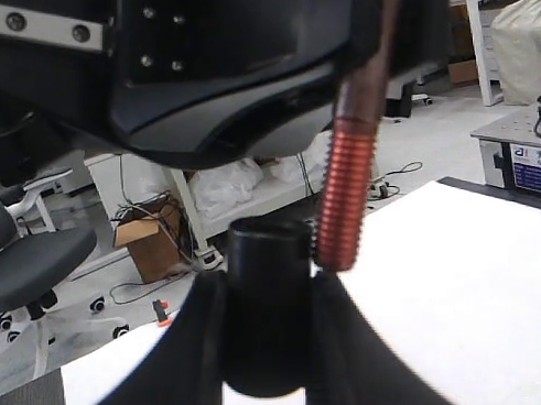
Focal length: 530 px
**Question:** What length does the sleeve at pixel (x=268, y=302) have? Round it. Write numbers in words.
**Answer:** Three centimetres

